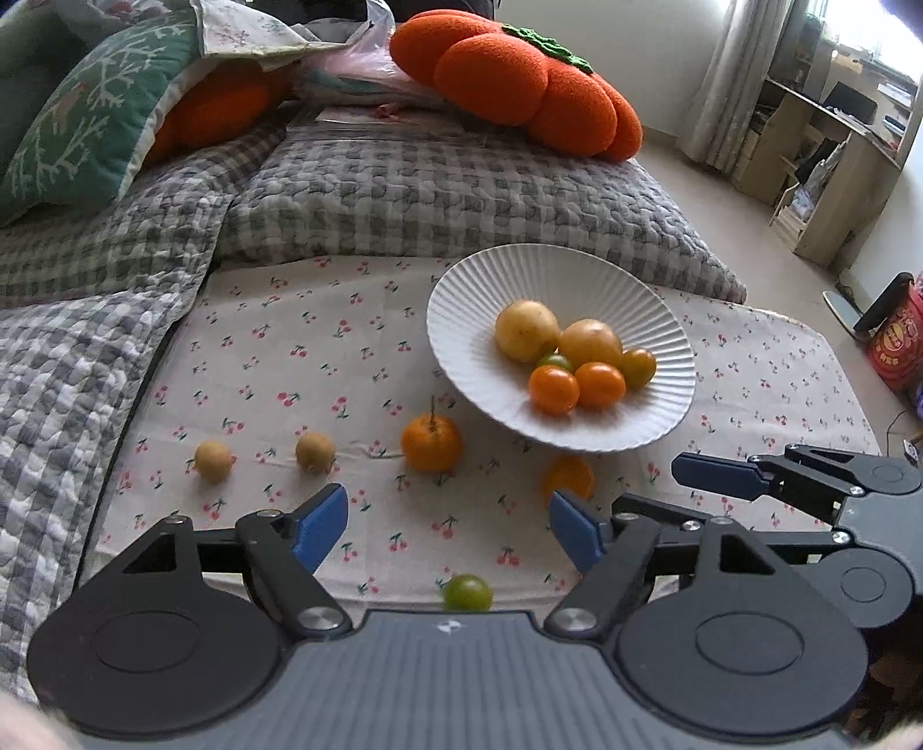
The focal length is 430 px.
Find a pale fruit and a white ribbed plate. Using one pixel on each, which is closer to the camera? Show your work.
Pale fruit: pixel (526, 332), depth: about 30.6 cm
White ribbed plate: pixel (578, 285), depth: about 36.8 cm
Compare the depths: 30.6 < 36.8
Closer: pale fruit
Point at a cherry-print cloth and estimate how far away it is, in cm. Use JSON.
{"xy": [322, 345], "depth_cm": 33.8}
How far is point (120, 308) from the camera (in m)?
0.282
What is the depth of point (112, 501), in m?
0.235
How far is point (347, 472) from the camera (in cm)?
27.6
